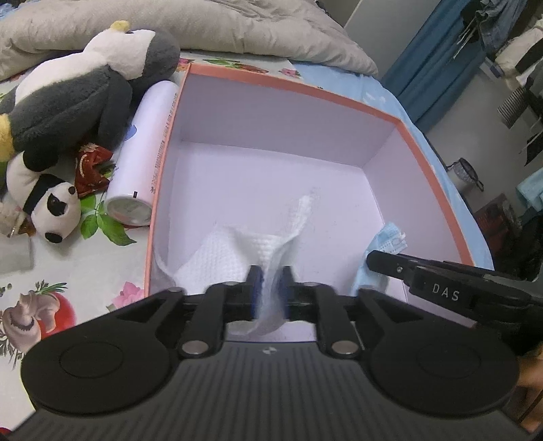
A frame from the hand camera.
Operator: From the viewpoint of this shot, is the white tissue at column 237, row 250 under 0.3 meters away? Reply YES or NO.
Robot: YES
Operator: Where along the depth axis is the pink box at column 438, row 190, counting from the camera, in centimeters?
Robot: 26.8 centimeters
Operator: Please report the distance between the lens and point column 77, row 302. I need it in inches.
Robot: 7.1 inches
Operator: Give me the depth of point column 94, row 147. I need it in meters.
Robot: 0.243 meters
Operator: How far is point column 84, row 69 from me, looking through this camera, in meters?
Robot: 0.194 meters
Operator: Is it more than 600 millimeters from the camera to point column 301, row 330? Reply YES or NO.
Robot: NO
